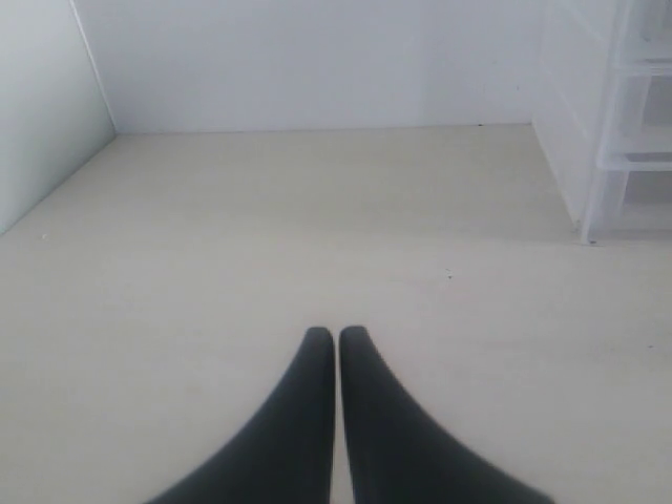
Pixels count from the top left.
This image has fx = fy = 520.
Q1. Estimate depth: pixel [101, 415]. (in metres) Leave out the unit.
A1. 0.341

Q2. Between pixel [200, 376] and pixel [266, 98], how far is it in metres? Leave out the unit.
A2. 0.429

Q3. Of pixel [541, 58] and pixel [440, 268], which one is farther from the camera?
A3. pixel [541, 58]

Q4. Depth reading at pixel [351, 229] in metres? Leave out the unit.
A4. 0.501

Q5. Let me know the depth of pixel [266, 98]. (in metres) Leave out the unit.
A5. 0.689

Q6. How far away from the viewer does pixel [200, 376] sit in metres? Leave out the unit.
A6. 0.360

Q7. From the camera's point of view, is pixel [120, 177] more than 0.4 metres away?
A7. yes

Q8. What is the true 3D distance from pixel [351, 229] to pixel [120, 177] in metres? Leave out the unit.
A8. 0.322

